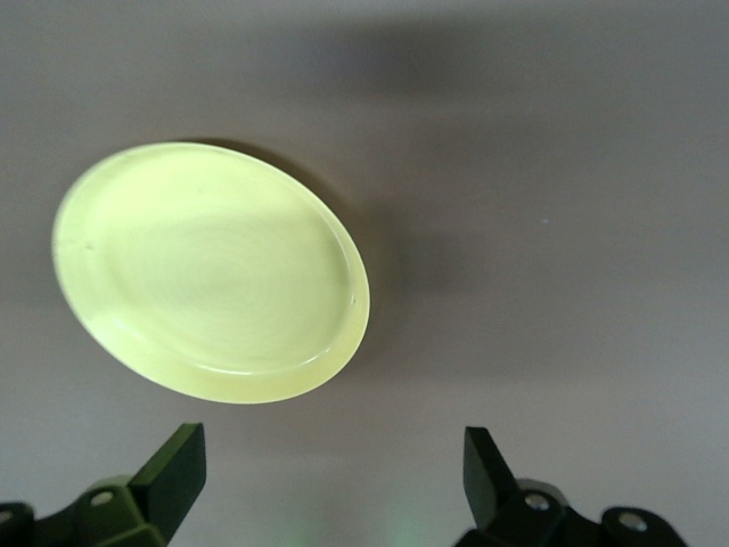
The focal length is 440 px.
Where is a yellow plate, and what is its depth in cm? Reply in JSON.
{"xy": [203, 267], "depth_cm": 27.6}
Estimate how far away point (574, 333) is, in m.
0.293
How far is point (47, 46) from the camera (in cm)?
21.3
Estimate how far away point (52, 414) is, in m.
0.360
